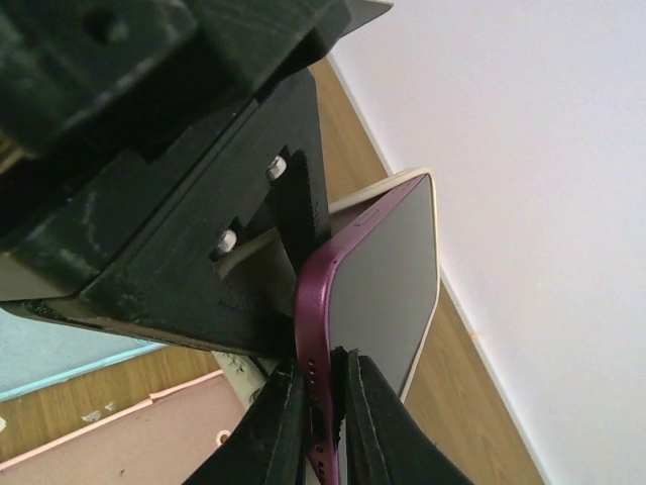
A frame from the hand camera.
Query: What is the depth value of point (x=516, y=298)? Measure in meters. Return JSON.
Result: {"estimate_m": 0.446}
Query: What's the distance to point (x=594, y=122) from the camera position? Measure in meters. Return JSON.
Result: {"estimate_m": 0.368}
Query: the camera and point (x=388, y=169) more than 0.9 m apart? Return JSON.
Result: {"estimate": false}
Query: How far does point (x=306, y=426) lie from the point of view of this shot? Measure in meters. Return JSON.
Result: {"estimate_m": 0.066}
